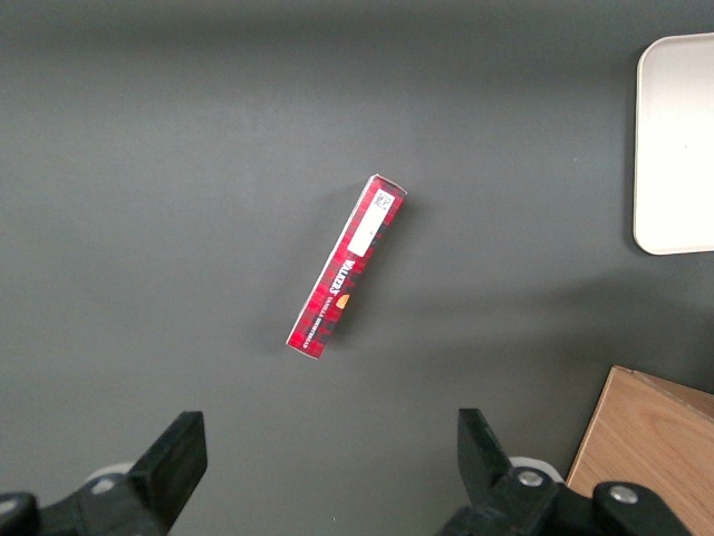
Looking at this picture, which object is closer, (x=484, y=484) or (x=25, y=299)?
(x=484, y=484)

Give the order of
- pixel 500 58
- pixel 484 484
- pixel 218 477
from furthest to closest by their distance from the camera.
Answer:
pixel 218 477 > pixel 500 58 > pixel 484 484

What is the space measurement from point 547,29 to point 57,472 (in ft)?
2.810

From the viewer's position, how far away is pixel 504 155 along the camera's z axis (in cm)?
53.4

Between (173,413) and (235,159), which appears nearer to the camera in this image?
(235,159)

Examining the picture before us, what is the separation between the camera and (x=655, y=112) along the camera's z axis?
20.87 inches

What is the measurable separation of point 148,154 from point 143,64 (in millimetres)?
105

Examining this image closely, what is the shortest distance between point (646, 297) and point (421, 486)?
40.0 cm

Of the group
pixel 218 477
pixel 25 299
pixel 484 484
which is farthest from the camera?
pixel 218 477

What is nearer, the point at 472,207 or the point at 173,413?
the point at 472,207

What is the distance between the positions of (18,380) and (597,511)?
699 millimetres

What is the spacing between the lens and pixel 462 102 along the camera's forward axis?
523 mm

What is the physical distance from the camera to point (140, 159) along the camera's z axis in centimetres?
52.9

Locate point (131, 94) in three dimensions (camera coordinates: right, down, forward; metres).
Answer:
(-0.276, -0.216, 0.517)

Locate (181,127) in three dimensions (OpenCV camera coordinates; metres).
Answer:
(-0.218, -0.178, 0.524)

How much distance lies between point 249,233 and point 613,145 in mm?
468

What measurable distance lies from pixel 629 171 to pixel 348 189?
35.5 centimetres

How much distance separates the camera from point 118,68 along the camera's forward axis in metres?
0.512

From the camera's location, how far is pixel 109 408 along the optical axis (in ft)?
1.899

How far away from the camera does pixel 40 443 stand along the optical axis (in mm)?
585

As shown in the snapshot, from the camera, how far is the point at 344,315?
58.7cm

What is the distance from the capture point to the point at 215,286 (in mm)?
554

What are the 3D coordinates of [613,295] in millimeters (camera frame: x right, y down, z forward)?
(333, 28, 567)
